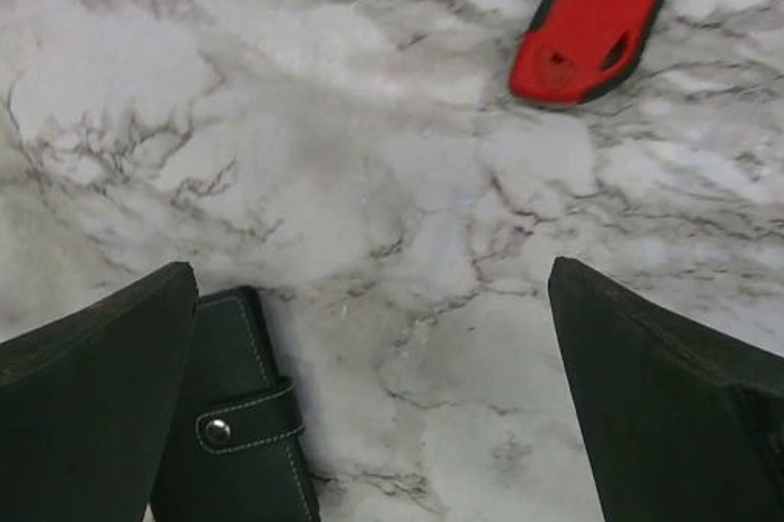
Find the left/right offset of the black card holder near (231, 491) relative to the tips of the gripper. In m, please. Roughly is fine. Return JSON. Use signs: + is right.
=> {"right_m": -0.06}
